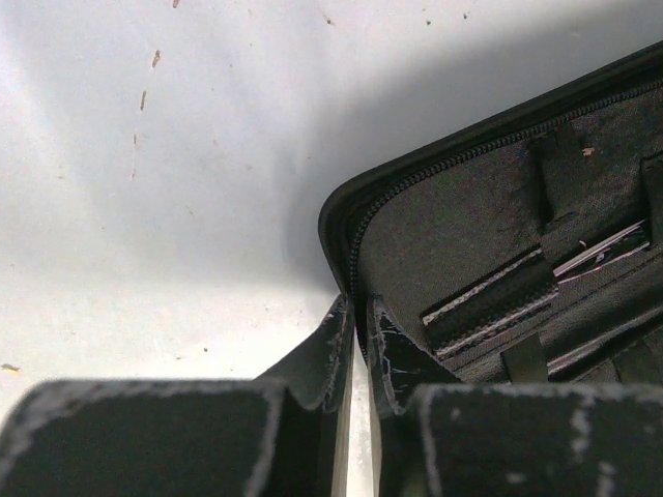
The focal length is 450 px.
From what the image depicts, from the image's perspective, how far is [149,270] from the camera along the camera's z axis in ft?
0.443

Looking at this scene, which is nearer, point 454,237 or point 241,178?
point 241,178

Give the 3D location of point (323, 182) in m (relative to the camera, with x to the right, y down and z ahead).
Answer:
(-0.002, -0.021, 0.140)

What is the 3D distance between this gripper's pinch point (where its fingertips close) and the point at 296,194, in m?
0.043

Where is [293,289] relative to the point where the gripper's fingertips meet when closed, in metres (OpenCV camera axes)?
(-0.023, -0.006, 0.001)

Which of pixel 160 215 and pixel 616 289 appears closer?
pixel 160 215

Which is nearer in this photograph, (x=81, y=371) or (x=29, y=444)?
(x=29, y=444)

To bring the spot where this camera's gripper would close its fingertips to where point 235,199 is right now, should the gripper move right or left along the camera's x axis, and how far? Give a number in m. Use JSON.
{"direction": "left", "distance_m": 0.038}

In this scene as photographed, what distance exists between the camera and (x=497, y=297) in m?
0.164

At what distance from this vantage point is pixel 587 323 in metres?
0.183

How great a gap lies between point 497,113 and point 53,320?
152mm

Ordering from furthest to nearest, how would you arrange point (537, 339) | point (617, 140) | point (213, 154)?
1. point (537, 339)
2. point (617, 140)
3. point (213, 154)

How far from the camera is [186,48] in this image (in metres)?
0.118

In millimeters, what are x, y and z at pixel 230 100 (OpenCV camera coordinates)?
(-27, -41, 125)

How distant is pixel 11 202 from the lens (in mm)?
120

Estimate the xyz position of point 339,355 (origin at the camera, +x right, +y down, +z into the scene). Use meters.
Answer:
(0.002, 0.022, 0.092)

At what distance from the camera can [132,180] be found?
0.125 meters

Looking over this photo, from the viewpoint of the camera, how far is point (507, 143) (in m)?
0.144

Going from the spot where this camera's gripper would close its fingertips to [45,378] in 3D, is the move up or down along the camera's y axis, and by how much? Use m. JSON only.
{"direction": "down", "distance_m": 0.019}

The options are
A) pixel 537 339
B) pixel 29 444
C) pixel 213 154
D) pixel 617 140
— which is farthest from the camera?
pixel 537 339

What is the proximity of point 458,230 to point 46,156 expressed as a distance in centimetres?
12.3

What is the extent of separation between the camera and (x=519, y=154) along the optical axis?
147 millimetres

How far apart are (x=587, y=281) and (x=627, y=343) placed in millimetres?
43

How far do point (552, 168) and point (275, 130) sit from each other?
9.5 centimetres

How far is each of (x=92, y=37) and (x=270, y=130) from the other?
1.87 inches

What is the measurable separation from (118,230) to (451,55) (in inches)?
4.39

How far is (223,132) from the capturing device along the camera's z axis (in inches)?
5.00
